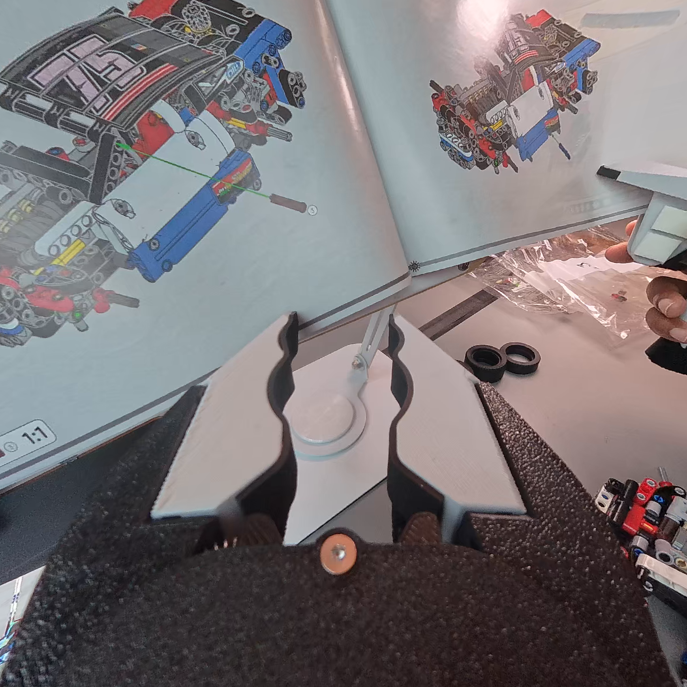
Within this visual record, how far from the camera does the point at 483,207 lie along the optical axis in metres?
0.197

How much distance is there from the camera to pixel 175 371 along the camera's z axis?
0.440ft

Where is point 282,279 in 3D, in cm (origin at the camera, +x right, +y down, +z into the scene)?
(-2.7, -2.9, 14.3)

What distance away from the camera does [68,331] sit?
124 mm

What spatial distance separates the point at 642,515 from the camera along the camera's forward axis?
206mm

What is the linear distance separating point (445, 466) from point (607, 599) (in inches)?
1.23

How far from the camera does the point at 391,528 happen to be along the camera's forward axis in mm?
238

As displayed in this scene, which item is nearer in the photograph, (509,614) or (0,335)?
(509,614)

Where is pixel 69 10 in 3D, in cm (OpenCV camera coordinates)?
(-9.5, -11.6, 11.6)

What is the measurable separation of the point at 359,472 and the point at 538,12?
13.55 inches

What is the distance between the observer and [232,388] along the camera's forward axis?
9.3cm

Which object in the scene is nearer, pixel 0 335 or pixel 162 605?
pixel 162 605

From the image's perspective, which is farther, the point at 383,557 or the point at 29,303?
the point at 29,303

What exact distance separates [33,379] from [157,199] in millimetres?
83

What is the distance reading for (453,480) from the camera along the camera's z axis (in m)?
0.066

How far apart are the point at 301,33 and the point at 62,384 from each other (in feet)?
0.578

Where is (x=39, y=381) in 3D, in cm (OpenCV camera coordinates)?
(-11.6, 1.5, 12.5)

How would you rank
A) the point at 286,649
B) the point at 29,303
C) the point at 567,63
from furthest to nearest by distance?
the point at 567,63, the point at 29,303, the point at 286,649

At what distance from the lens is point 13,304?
120 millimetres

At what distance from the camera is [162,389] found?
0.438 feet

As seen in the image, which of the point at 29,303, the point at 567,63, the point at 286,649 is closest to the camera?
the point at 286,649

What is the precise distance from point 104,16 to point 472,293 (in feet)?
1.569

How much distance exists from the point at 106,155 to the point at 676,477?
1.375ft
